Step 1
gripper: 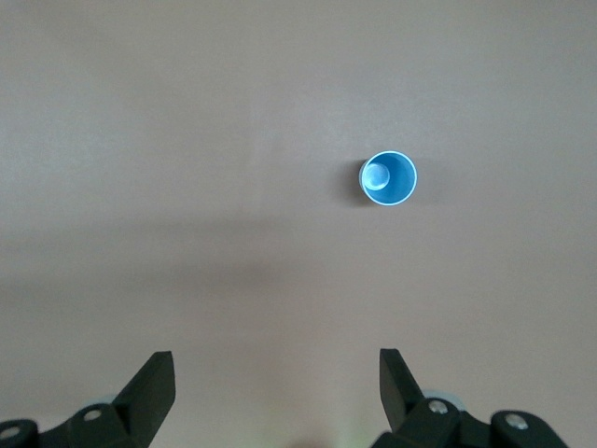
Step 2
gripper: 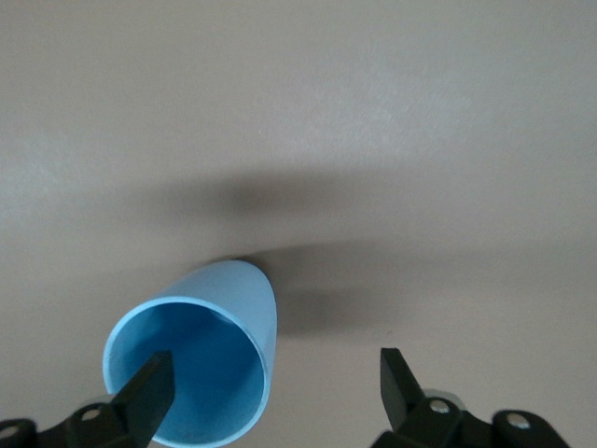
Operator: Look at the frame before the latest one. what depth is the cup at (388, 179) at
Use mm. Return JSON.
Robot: {"result_mm": 619}
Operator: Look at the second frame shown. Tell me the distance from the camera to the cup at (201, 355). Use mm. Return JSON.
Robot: {"result_mm": 239}
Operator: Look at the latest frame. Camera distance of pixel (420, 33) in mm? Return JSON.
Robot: {"result_mm": 234}
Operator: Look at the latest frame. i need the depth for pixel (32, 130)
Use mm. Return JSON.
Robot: {"result_mm": 259}
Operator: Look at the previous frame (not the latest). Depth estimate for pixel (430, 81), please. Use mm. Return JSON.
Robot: {"result_mm": 598}
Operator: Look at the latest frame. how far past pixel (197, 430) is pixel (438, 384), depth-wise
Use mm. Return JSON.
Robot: {"result_mm": 95}
